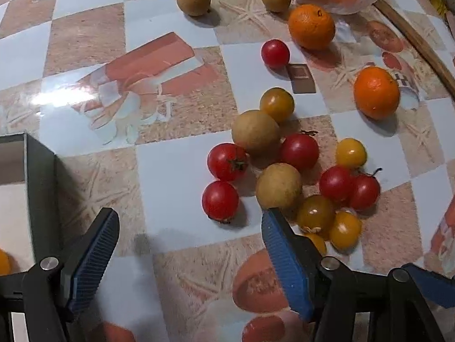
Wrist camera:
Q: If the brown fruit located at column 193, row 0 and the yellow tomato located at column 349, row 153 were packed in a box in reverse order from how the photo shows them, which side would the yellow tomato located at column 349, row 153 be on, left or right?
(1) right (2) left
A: 2
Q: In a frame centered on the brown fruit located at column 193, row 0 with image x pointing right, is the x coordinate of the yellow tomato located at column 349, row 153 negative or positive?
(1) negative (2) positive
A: 2
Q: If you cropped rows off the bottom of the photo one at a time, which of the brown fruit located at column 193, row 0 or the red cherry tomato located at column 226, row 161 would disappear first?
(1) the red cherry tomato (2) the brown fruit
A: 1
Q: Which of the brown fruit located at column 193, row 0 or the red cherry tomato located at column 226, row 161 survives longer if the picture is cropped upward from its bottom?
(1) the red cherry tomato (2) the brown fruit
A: 2
